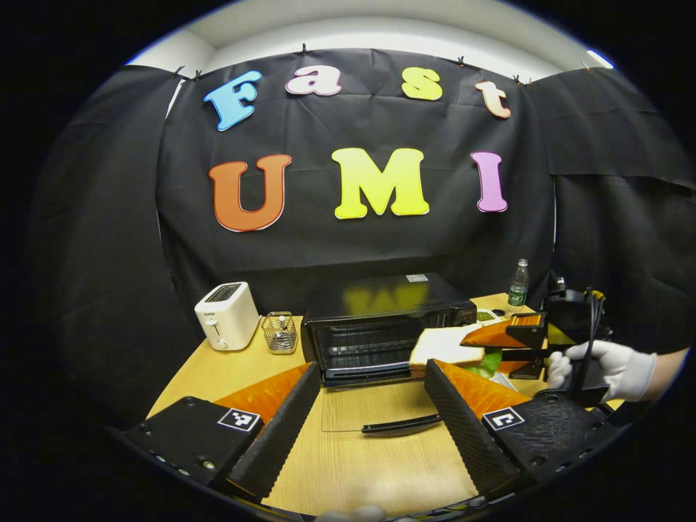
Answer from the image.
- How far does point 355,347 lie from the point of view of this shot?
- 18.6 in, roughly.
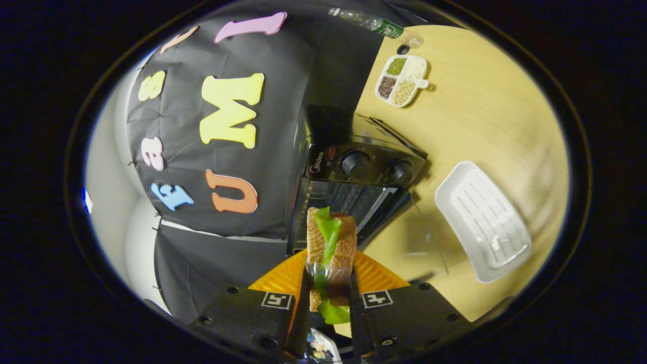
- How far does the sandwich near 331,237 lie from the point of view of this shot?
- 4.2 in, roughly.
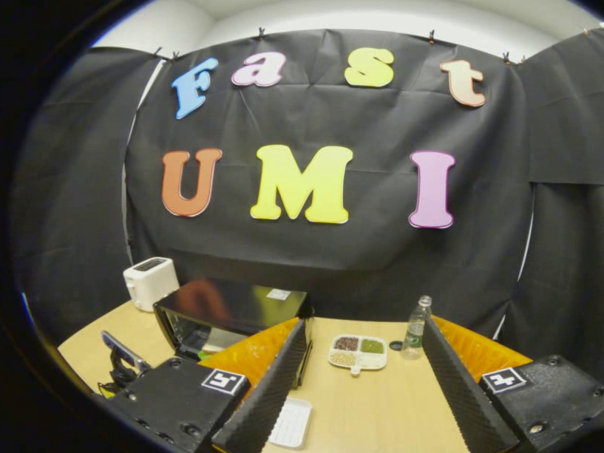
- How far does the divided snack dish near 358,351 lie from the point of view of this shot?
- 22.1 in, roughly.
